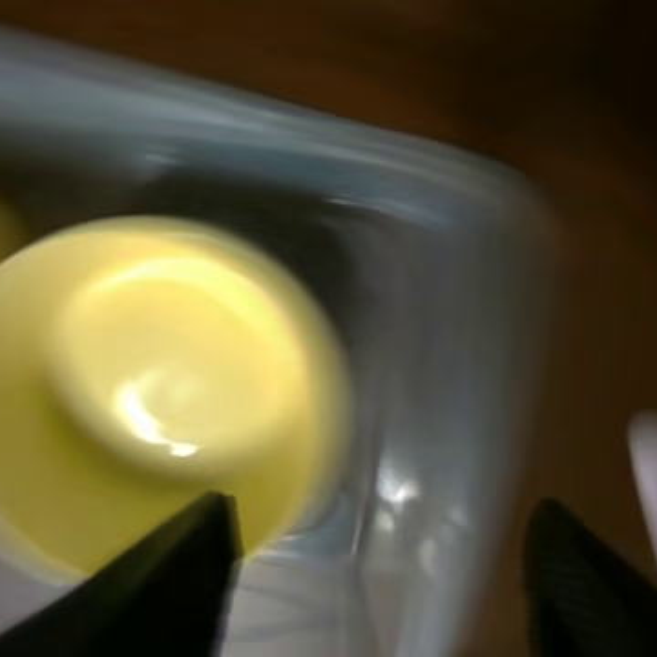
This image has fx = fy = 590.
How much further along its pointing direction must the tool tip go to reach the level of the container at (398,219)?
6.6 inches along the approach axis.

